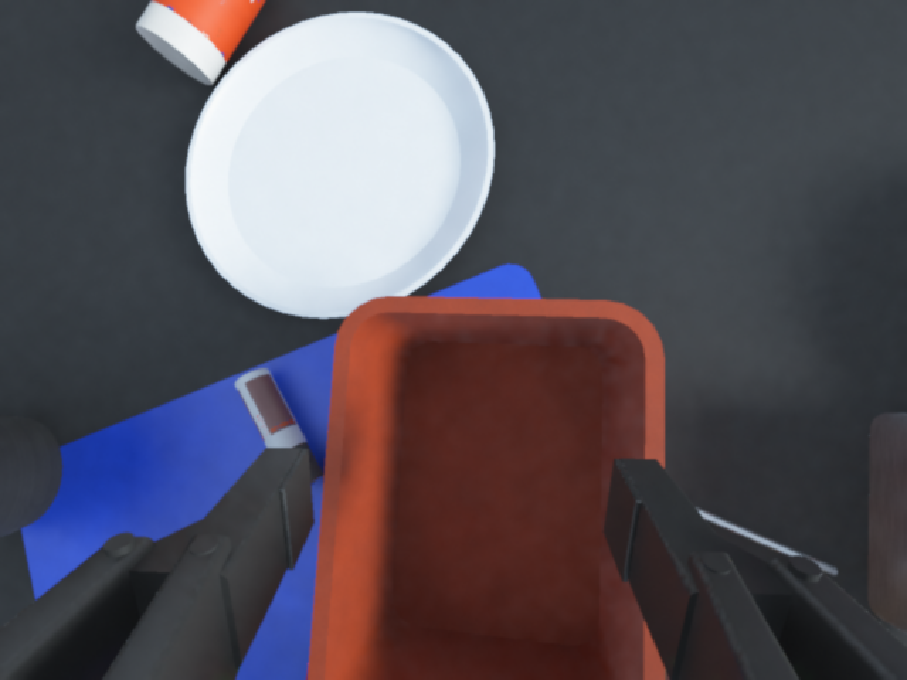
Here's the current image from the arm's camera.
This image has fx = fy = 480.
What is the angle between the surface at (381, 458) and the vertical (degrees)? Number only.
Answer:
0
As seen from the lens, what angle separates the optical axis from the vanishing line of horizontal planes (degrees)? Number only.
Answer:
79
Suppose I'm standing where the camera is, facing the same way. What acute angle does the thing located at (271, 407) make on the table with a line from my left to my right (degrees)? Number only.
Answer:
58
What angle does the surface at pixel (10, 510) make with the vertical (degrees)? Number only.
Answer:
10
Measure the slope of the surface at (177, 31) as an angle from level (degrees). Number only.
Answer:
36
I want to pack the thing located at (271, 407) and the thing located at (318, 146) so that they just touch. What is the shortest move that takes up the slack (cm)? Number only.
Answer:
3.1
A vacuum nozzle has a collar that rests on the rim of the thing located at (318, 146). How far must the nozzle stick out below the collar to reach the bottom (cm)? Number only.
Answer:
1.1
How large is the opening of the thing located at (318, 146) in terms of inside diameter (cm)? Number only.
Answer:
17.1
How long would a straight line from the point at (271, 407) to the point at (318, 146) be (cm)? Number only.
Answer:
15.0
